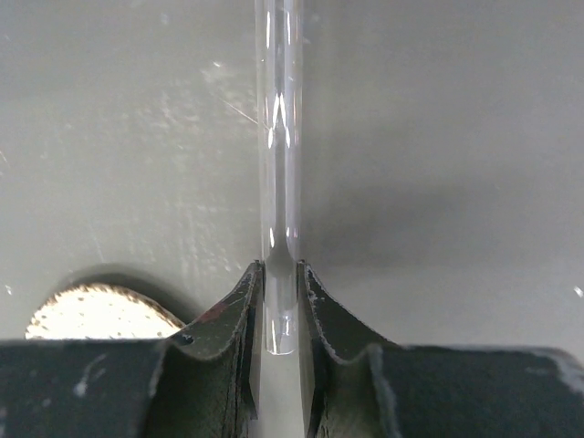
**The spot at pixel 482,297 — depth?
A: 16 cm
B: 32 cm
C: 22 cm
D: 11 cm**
A

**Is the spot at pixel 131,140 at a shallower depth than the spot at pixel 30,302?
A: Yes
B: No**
A

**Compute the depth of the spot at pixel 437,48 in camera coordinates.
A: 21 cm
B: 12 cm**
B

